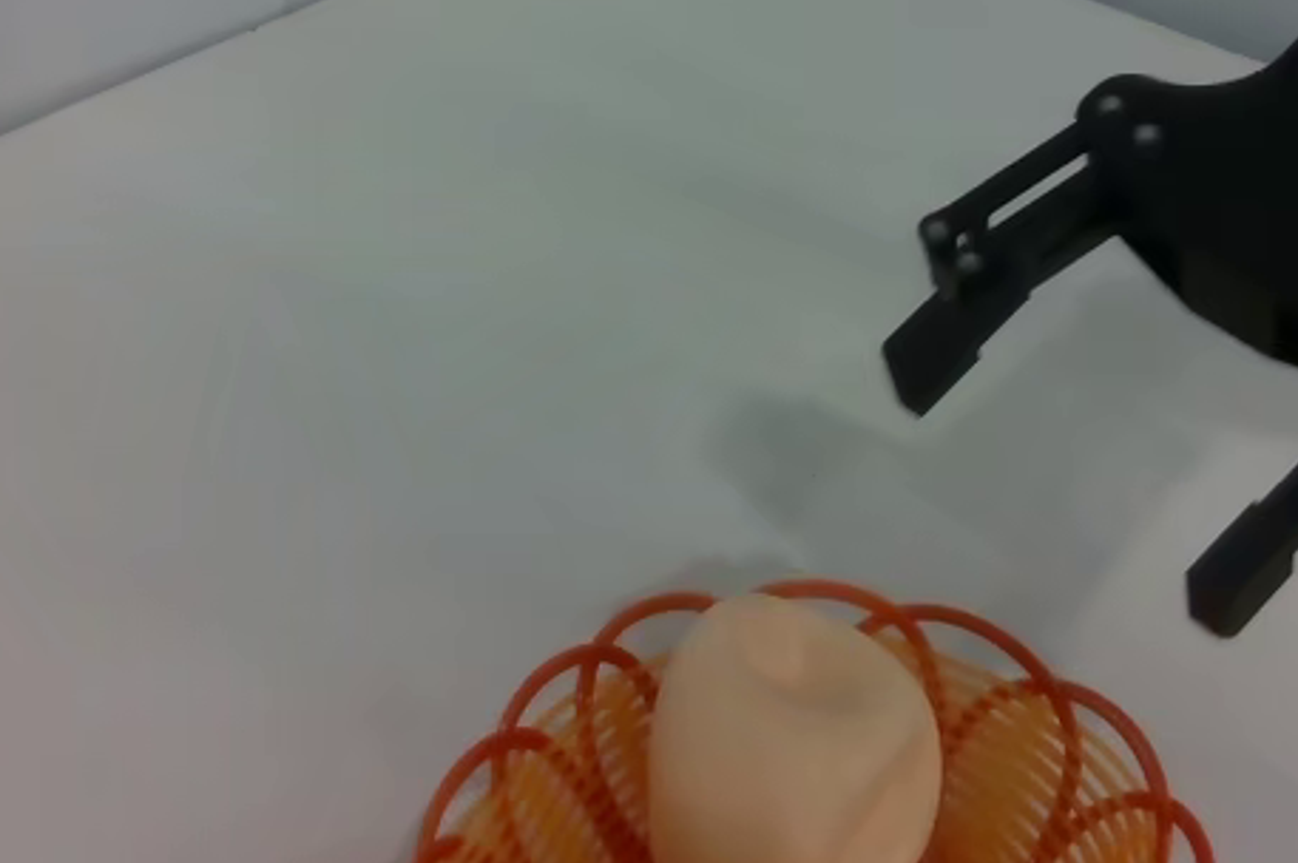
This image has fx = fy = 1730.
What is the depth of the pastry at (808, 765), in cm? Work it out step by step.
Real size ≈ 5.7 cm
Endpoints: (646, 765), (941, 765)
Apparent size = 941 − 646 = 295 px
Distance from the camera = focal length × real size / apparent size = 1730 × 5.7 / 295 = 33.4 cm
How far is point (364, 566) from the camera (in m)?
0.415
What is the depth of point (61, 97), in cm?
56.2
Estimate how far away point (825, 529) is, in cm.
46.8
